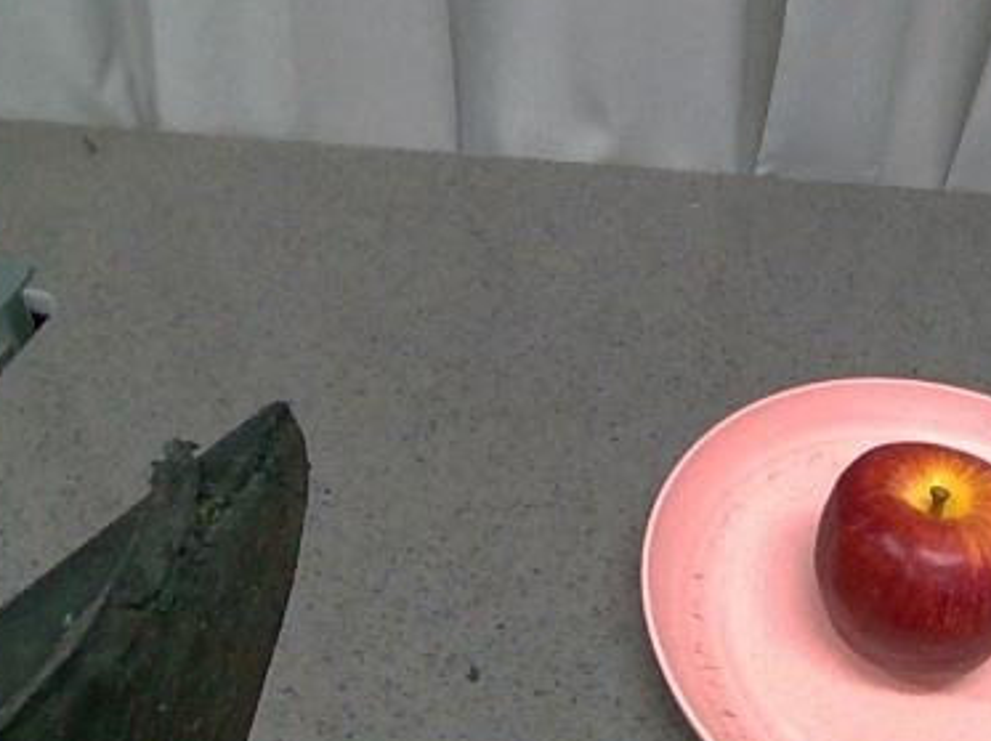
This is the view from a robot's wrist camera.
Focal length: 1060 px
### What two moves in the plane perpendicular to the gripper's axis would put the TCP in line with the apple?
Roughly 8.7 centimeters to the right and 19.7 centimeters down.

